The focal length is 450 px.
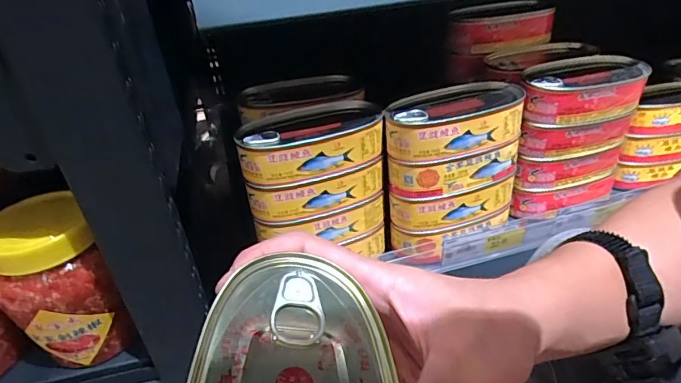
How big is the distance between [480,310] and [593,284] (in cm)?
9.8

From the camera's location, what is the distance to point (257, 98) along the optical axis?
1.671 ft

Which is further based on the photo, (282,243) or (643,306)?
(643,306)

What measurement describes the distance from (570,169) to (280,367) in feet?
1.53

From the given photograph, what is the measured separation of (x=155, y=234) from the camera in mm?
362

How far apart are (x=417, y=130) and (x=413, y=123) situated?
1.5 cm

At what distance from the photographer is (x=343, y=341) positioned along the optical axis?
0.571 ft

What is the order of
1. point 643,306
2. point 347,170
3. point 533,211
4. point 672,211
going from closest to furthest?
point 643,306 < point 672,211 < point 347,170 < point 533,211

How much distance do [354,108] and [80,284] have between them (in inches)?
11.80

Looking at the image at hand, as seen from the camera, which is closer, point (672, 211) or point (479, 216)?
point (672, 211)

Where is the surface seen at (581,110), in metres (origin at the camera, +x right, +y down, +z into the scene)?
(0.250, -0.084, 0.469)

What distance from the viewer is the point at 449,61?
58.1cm

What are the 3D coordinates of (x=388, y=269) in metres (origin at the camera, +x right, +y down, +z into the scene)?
(0.022, 0.036, 0.207)

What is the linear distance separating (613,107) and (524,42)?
0.16 meters

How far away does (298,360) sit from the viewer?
0.542 ft

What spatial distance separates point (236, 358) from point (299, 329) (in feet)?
0.09

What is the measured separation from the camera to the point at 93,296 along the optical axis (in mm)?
395

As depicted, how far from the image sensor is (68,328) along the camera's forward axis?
39.7 centimetres

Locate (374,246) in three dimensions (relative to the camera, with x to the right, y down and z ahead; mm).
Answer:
(38, 61, 505)

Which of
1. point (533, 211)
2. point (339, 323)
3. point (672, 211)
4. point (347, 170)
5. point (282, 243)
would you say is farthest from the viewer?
point (533, 211)

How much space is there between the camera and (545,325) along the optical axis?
22.3cm

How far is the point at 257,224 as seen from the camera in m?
0.45
